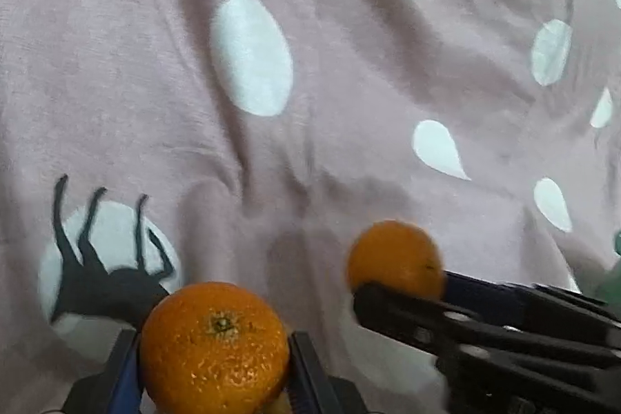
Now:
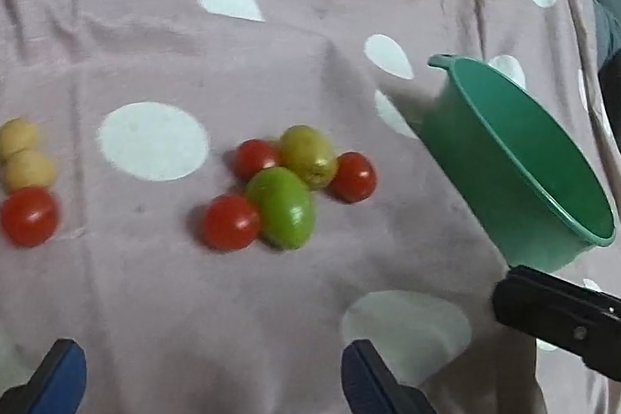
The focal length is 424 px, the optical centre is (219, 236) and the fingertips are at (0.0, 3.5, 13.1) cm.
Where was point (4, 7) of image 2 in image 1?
[229, 142]
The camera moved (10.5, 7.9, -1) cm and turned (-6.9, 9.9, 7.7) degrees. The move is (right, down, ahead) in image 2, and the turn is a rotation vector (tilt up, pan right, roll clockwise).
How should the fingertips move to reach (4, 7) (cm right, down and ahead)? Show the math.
Same point in image 1: (229, 142)
Lens distortion: too large to triangulate
Depth ~ 22.8 cm
Right of the camera ~ -14.5 cm
Down from the camera ~ -15.4 cm
From the fingertips = (right, down, depth) - fingertips = (-14.5, -15.4, 22.8) - (0.0, 3.5, 13.1) = (-14.5, -18.9, 9.7) cm
Is that point where the fingertips would close? no
